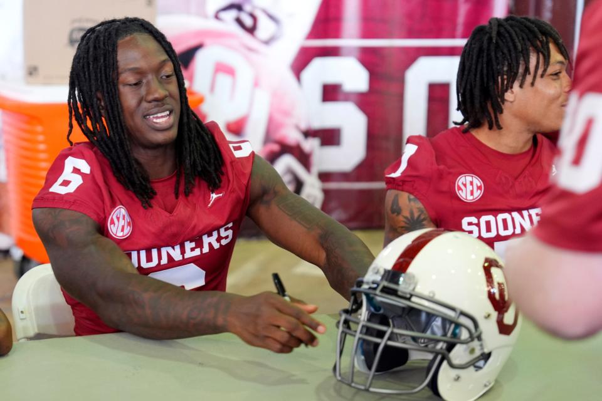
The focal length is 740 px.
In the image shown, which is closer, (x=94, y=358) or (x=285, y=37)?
(x=94, y=358)

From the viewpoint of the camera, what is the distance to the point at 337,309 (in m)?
3.34

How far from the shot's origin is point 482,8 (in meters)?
4.57

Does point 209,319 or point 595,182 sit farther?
point 209,319

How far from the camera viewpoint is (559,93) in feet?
6.76

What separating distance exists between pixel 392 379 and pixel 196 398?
14.4 inches

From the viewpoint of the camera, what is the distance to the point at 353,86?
4.56 m

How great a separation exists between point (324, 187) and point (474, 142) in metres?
2.56

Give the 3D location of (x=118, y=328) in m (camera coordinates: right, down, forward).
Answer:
(-0.39, 0.27, 1.56)

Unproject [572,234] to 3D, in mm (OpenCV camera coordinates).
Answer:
(290, 36, 787)

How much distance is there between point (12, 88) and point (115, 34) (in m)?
1.71

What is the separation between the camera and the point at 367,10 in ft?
14.8

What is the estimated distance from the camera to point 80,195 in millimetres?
1692

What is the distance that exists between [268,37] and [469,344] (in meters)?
3.39

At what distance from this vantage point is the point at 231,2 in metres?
4.29

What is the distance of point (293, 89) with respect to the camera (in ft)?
14.7

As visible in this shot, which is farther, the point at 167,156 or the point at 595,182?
the point at 167,156

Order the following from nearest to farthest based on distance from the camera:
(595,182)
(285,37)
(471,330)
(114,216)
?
(595,182), (471,330), (114,216), (285,37)

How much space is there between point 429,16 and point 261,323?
142 inches

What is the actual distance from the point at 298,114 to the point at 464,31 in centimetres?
116

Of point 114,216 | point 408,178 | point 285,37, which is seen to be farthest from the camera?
point 285,37

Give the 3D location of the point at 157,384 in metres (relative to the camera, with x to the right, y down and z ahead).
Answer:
(-0.26, 0.33, 1.34)

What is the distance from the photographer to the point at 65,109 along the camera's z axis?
304cm
